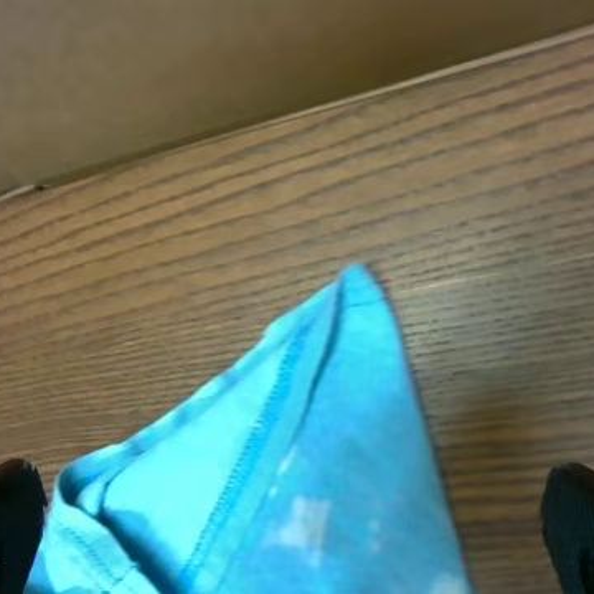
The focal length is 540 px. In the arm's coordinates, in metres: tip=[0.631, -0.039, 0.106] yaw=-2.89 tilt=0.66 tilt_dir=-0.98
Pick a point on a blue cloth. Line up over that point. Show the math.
Blue cloth: at (269, 494)
Where the gripper would land: (366, 442)
Gap right in the picture ~ -0.037 m
Gap up in the picture ~ -0.020 m
Picture right, in the arm's axes = (cos(yaw), sin(yaw)) = (cos(-2.89), sin(-2.89)) = (-0.969, -0.249)
Picture up, in the arm's axes = (-sin(yaw), cos(yaw)) = (0.249, -0.969)
Move = gap right * picture right + gap up * picture up = -0.037 * (-0.969, -0.249) + (-0.020) * (0.249, -0.969) = (0.031, 0.029) m
Target = tip + move = (0.631, -0.039) + (0.031, 0.029) = (0.662, -0.010) m
Distance to move = sqrt(0.031**2 + 0.029**2) = 0.042 m
Already lined up (within 0.02 m)? 0.042 >= 0.02, so no
